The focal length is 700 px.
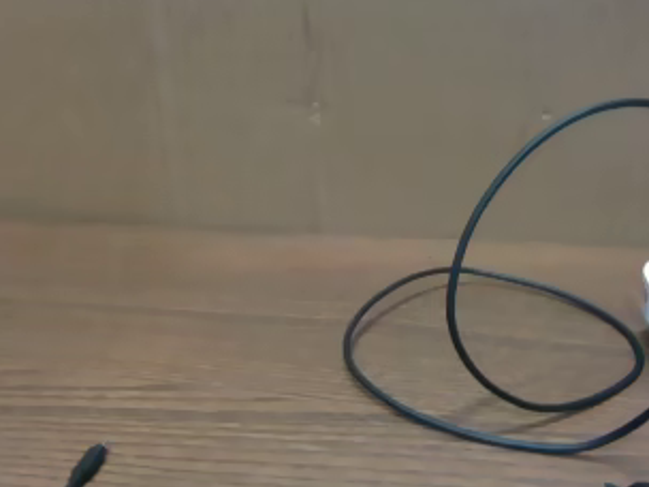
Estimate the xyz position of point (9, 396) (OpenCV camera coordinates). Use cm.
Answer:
(-20.4, 9.9, 43.3)

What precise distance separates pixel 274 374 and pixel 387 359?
75mm

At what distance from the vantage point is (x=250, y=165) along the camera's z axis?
2.119 ft

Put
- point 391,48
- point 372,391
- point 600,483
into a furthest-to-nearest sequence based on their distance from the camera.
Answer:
point 391,48 → point 372,391 → point 600,483

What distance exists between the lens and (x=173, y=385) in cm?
43.7

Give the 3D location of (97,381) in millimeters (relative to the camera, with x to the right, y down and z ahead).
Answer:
(-150, 90, 445)

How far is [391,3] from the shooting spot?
56.3cm

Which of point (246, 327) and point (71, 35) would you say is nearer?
point (246, 327)

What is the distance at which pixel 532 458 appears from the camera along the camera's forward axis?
36.8 cm

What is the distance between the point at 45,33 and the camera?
0.644 meters

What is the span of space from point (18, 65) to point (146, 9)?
0.516ft

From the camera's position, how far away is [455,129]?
592mm

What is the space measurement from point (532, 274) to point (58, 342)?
1.205ft

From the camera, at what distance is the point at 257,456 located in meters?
0.375

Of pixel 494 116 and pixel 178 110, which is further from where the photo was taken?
pixel 178 110

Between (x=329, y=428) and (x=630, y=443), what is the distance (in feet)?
0.529

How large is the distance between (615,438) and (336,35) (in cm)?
37.4

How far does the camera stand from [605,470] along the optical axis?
0.357m

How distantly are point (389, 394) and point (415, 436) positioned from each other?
0.134ft

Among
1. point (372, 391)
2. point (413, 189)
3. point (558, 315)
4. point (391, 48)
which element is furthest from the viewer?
point (413, 189)

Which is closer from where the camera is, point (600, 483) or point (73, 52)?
point (600, 483)

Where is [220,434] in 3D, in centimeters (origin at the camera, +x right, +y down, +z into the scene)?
(-6.0, 11.0, 39.3)

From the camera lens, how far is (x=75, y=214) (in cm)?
71.9
